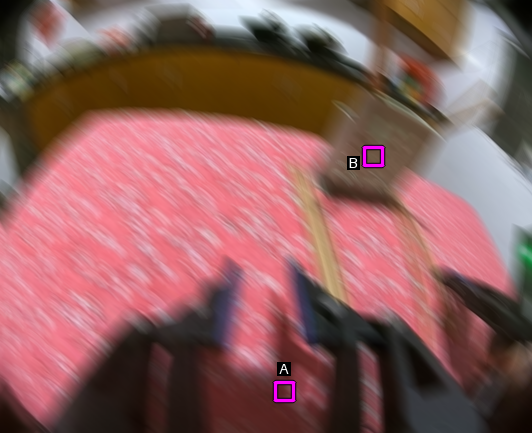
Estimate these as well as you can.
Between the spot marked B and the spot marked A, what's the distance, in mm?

252 millimetres

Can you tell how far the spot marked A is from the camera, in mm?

106 millimetres

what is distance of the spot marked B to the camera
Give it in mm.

214 millimetres

